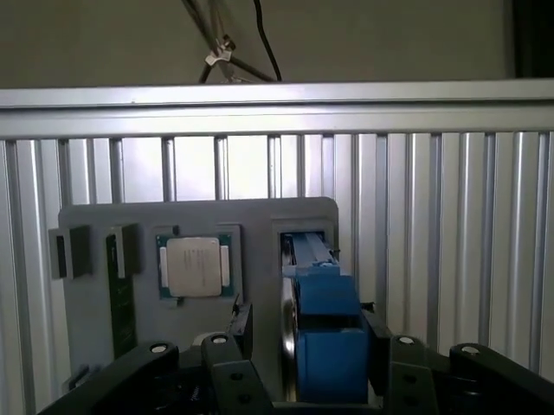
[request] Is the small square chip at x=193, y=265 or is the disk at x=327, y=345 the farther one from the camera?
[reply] the small square chip
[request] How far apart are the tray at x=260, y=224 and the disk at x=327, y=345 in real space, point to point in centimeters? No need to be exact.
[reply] 15 cm
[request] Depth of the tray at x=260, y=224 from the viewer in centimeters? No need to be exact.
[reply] 25 cm
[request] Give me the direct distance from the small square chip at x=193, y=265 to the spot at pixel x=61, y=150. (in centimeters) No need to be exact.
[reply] 14 cm
